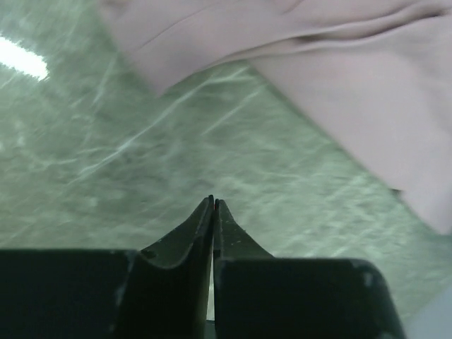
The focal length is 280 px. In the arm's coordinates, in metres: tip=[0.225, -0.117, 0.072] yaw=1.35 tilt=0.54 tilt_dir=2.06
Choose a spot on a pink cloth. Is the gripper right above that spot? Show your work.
Pink cloth: at (363, 65)
Spot straight below the gripper: (181, 153)
Error right in the image ~ 0.153 m
Error up in the image ~ 0.053 m
Image right, in the arm's axes = (cos(yaw), sin(yaw)) = (cos(1.35), sin(1.35)) = (0.219, 0.976)
Image up, in the arm's axes = (-sin(yaw), cos(yaw)) = (-0.976, 0.219)
Move = error right * image right + error up * image up = 0.153 * (0.219, 0.976) + 0.053 * (-0.976, 0.219) = (-0.018, 0.161) m
New position = tip + move = (0.225, -0.117) + (-0.018, 0.161) = (0.207, 0.044) m
Length of the move = sqrt((-0.018)**2 + 0.161**2) = 0.162 m
Lined up (within 0.02 m)? 0.162 >= 0.02, so no
